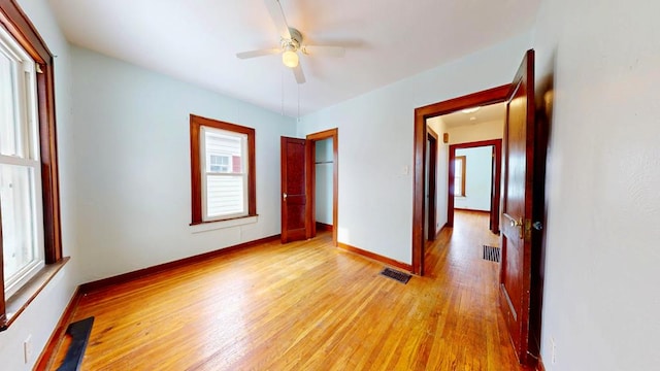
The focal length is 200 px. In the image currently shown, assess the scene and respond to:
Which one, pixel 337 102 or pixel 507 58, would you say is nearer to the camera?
pixel 507 58

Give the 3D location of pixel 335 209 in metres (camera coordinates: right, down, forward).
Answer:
(0.10, 0.43, 3.62)

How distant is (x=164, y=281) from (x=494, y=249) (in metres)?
4.77

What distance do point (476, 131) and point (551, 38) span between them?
421 centimetres

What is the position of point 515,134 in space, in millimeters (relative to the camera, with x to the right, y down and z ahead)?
(1453, -401, 1604)

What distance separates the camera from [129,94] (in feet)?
7.77

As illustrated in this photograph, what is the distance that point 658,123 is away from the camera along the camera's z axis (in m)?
0.55

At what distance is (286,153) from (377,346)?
10.2 feet

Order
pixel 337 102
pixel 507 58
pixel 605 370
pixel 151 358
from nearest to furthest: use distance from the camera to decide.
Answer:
pixel 605 370
pixel 151 358
pixel 507 58
pixel 337 102

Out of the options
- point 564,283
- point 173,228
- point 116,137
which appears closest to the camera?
point 564,283

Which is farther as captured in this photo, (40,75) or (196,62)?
(196,62)

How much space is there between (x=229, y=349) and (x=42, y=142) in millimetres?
2065

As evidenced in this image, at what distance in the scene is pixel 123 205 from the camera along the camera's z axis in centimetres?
236

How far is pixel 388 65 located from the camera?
2.33 meters

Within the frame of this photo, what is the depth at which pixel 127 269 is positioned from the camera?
7.84ft

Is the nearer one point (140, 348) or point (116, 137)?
point (140, 348)

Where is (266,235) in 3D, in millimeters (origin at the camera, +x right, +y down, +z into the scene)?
(-1194, 942, 3846)

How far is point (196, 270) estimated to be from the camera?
2.68 meters

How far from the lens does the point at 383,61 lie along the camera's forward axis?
2.24m

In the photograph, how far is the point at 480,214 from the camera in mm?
6469

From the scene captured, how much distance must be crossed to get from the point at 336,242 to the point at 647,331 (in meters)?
3.18

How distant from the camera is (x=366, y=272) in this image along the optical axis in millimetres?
2631

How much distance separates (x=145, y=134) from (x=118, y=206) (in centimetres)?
90
